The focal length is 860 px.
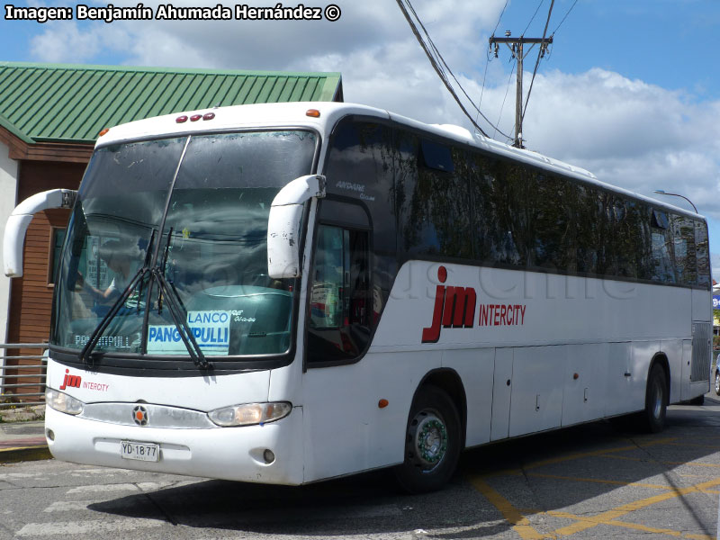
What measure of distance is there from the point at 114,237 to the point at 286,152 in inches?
62.7

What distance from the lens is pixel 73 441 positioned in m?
6.88

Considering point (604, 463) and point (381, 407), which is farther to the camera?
point (604, 463)

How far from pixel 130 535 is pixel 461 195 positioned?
4507 mm

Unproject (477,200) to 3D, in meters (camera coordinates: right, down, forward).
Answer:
(1.23, -0.73, 9.00)

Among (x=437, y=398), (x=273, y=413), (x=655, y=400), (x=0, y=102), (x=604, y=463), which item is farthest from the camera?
(x=0, y=102)

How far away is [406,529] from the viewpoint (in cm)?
667

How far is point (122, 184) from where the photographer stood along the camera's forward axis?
7.22m

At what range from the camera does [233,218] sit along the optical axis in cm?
659

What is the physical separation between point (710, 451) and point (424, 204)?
619cm

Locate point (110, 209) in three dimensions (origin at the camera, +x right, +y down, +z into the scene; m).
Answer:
(-2.07, -0.50, 7.14)

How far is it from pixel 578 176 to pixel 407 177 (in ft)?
14.2

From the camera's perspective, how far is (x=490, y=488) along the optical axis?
8.54 meters

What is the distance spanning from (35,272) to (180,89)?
5738mm

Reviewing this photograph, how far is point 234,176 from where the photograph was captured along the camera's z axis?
675 centimetres

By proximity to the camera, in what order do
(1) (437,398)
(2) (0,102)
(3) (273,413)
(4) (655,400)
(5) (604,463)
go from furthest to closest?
(2) (0,102) → (4) (655,400) → (5) (604,463) → (1) (437,398) → (3) (273,413)

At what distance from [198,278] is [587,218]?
21.6 ft

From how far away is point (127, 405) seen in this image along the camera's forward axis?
6637 mm

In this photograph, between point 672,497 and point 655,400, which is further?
point 655,400

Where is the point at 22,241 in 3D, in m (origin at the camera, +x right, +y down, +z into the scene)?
(-2.78, -0.23, 7.11)

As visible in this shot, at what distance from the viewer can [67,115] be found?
19.9 m

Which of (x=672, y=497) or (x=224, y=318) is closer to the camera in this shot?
(x=224, y=318)

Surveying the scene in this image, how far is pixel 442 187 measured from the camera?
844 centimetres
